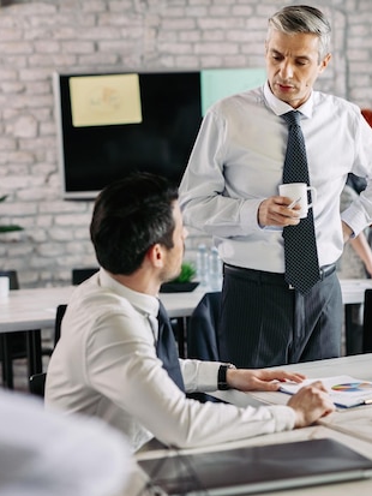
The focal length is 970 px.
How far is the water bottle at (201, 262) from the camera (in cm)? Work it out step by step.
Endpoints: (201, 243), (202, 285)
Real span ≈ 21.5 cm
Span in pixels = √((202 − 201)² + (285 − 243)²) = 42 px
Distance from the camera = focal length × real span ÷ span in pixels = 970 × 21.5 ÷ 42 = 496.5 cm
